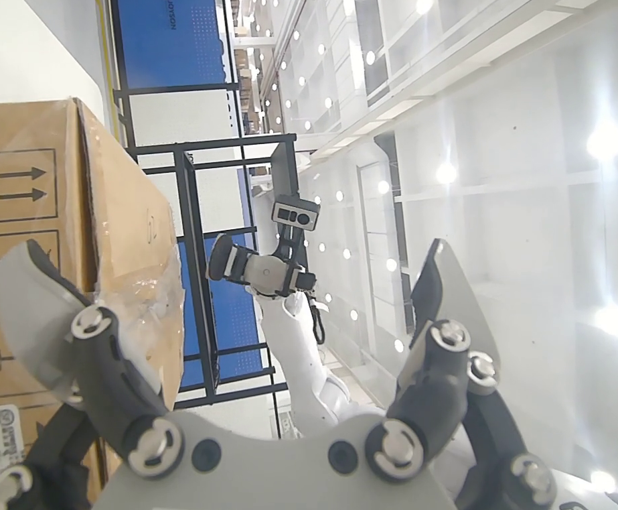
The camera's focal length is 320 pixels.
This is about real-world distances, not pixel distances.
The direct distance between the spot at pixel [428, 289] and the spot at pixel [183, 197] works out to 91 cm.
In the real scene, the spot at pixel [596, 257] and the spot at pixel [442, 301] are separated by 480 cm, point to point.
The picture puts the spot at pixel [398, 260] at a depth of 549 cm.
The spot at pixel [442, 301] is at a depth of 10 cm.
